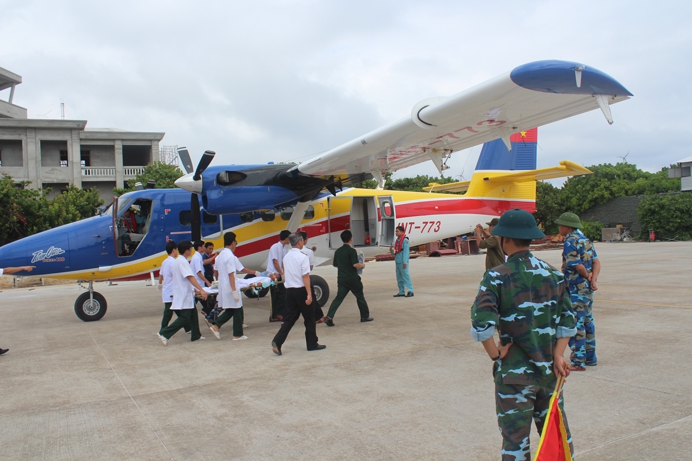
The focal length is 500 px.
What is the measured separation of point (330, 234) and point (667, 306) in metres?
7.13

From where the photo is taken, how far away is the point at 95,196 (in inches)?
1090

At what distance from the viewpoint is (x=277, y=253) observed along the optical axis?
938 centimetres

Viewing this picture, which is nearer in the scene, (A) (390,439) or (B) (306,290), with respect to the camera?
(A) (390,439)

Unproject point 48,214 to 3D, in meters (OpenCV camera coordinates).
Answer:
(-14.05, -0.75, 23.50)

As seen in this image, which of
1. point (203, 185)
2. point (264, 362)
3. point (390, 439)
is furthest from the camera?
point (203, 185)

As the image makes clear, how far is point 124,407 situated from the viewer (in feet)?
16.2

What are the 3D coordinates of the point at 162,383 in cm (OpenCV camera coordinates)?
(-209, 175, 568)

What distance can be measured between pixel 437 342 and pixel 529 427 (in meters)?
4.47

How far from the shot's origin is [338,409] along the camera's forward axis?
4.63m

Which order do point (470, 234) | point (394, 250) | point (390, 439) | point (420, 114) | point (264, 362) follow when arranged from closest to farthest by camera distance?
point (390, 439)
point (264, 362)
point (420, 114)
point (394, 250)
point (470, 234)

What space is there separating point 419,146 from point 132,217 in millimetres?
6279

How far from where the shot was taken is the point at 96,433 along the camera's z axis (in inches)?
168

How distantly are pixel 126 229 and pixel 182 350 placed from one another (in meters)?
4.27

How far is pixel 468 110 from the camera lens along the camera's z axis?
7398 mm

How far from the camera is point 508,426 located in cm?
271

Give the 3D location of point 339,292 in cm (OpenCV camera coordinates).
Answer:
(-12, 111, 888)

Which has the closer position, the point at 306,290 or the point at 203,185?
the point at 306,290

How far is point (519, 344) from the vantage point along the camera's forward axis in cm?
277

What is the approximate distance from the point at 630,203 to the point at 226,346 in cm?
3886

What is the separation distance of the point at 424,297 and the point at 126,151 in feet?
110

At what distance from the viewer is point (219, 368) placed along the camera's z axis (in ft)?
20.5

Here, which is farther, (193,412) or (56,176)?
(56,176)
